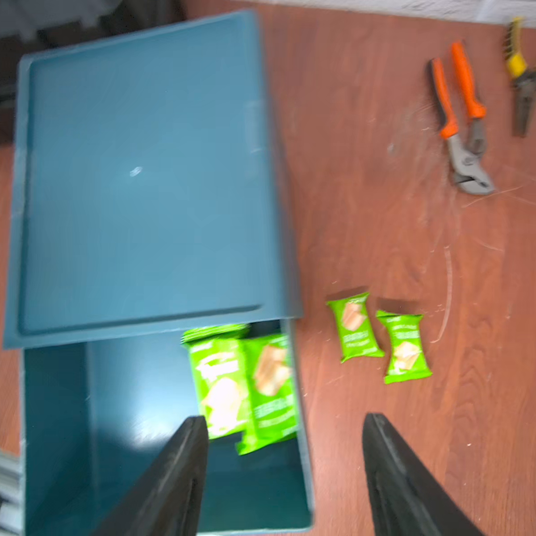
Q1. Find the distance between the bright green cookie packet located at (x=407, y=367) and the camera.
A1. 354 millimeters

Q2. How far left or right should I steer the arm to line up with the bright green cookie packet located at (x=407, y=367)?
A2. 137 millimeters to the right

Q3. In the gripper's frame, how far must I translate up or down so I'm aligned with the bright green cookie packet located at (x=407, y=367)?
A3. 171 millimeters down

